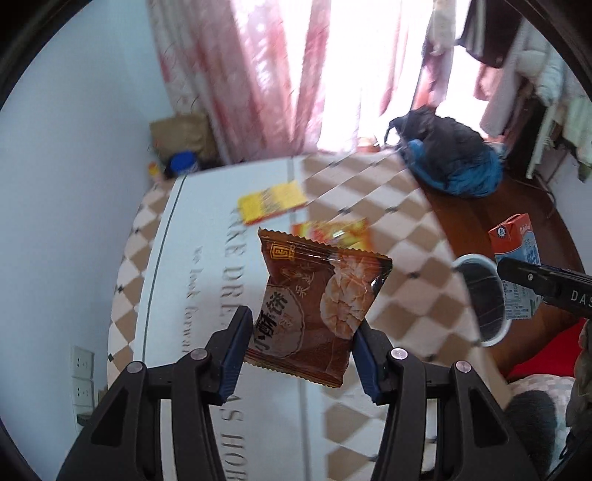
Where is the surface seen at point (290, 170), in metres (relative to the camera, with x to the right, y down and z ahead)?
(-0.015, -0.153, 0.410)

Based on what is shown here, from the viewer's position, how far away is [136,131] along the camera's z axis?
2.361ft

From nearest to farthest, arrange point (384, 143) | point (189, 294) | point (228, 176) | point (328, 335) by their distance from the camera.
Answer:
point (328, 335), point (189, 294), point (228, 176), point (384, 143)

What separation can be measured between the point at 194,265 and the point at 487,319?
2.464ft

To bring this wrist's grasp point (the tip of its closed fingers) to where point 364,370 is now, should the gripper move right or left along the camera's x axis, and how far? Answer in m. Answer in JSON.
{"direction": "right", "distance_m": 0.026}

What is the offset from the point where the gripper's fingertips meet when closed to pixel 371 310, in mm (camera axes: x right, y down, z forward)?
(94, 42, 142)

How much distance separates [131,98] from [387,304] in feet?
3.899

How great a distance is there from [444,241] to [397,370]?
1.090ft

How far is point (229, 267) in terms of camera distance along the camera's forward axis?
1.024 ft

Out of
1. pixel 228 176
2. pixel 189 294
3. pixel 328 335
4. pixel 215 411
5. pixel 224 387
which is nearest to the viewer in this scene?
pixel 224 387

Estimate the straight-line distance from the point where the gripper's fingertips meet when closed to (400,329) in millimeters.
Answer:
193

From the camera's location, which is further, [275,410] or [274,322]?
[275,410]

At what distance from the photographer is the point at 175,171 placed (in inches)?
35.28

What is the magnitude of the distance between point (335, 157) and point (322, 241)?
0.219 metres

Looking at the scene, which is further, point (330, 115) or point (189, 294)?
point (330, 115)

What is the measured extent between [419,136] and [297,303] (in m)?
1.122

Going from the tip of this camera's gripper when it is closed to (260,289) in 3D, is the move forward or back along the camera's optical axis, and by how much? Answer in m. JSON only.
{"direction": "forward", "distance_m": 0.163}

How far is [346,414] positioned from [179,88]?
1214 mm

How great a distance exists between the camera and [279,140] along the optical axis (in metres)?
0.913

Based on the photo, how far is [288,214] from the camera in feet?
1.165

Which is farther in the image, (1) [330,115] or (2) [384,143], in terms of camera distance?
(2) [384,143]

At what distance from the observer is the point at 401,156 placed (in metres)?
0.963

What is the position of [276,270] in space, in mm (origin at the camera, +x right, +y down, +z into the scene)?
(-10, 9, 102)

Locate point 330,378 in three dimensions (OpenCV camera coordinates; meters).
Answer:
(0.015, 0.059, 0.093)

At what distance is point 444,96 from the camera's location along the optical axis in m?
0.709

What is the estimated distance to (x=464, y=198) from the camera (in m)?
0.938

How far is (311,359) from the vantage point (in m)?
0.094
